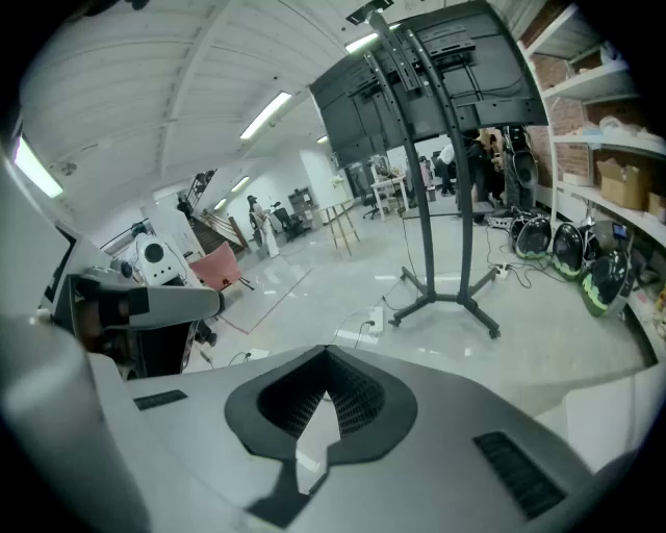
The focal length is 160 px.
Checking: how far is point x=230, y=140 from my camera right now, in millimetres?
2495
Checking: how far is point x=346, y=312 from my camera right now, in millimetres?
1241
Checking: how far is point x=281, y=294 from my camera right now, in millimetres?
1919
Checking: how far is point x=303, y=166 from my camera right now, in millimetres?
3988
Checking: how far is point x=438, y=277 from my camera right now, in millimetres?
1175
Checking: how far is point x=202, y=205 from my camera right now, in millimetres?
4395
